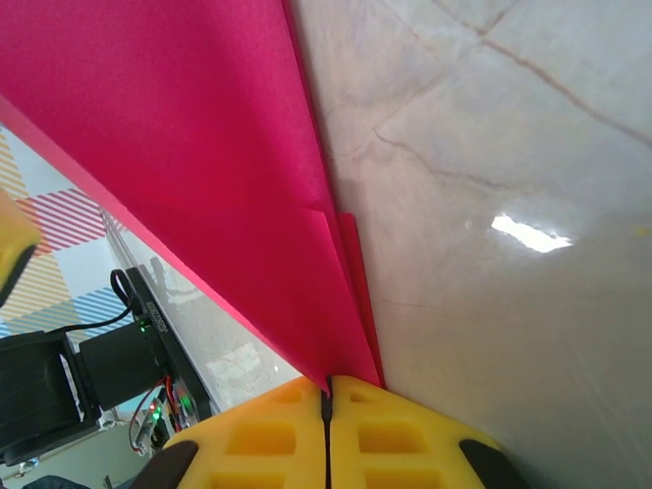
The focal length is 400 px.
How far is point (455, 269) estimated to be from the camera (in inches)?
2.29

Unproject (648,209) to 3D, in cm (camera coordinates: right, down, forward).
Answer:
(3.0, -0.3, 3.7)

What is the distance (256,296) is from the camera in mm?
79

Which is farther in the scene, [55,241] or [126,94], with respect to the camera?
[55,241]

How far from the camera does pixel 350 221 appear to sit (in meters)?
0.075

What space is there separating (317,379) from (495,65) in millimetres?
65

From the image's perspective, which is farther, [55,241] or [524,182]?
[55,241]

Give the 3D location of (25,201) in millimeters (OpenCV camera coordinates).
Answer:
(-387, -59, 520)

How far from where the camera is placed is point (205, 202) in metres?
0.075

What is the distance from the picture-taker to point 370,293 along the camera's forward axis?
7.8cm

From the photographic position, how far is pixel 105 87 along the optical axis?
0.068 meters

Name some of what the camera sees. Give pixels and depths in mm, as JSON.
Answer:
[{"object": "layered paper", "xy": [183, 154], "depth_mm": 73}]

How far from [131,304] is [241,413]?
1.167ft

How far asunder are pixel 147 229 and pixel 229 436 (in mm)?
38

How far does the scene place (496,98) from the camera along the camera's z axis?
0.045 metres

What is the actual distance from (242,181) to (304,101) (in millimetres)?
19

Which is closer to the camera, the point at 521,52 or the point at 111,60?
the point at 521,52

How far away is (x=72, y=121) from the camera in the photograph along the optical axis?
0.067 metres
